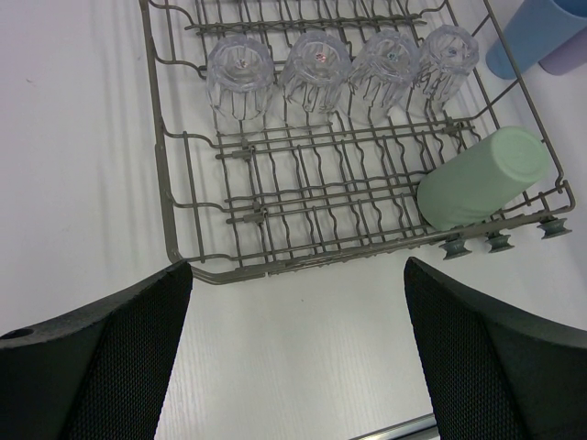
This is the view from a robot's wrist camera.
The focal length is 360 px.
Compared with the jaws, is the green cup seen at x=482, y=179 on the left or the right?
right
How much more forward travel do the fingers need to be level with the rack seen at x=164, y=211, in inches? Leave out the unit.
5.0
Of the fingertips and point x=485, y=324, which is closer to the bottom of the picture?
point x=485, y=324
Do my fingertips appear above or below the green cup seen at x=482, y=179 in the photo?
below
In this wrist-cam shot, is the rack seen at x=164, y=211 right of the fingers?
no
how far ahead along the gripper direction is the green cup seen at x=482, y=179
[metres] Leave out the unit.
0.173
